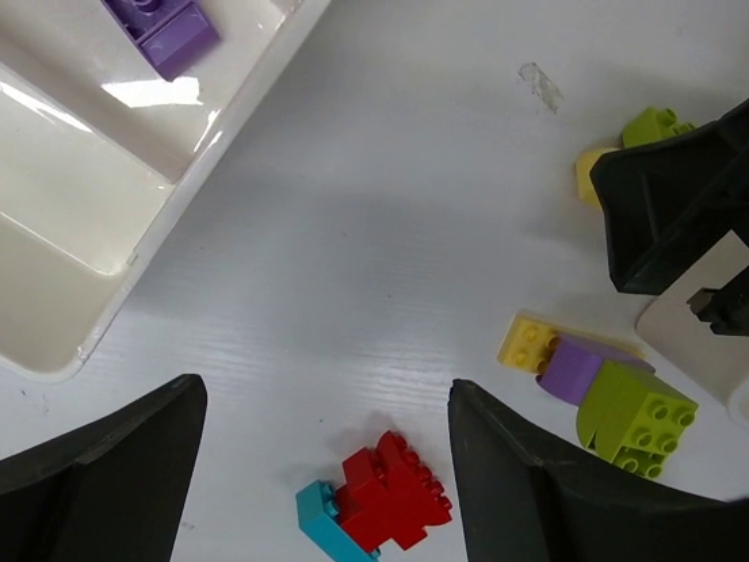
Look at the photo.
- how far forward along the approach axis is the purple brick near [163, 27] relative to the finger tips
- approx. 158 millimetres
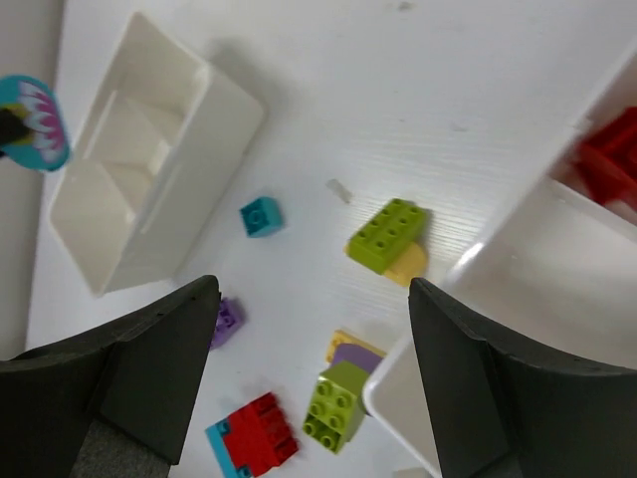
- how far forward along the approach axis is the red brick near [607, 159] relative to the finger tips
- approx. 85 millimetres
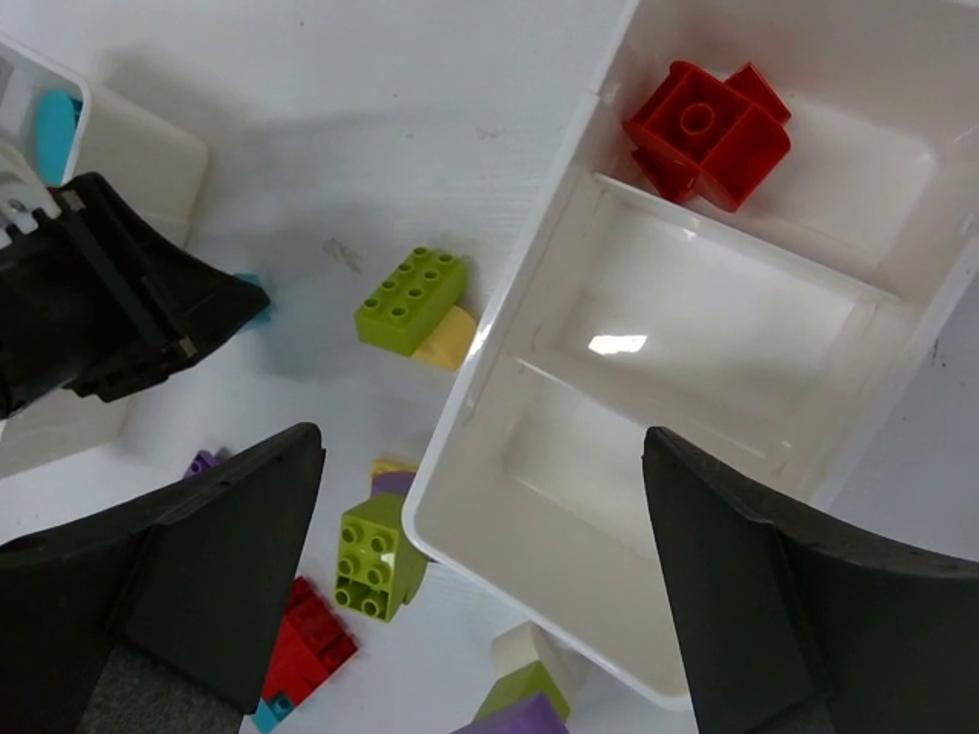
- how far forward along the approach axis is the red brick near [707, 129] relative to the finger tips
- approx. 140 millimetres
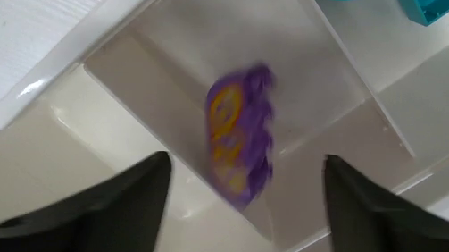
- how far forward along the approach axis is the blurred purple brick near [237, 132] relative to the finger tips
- approx. 22 millimetres
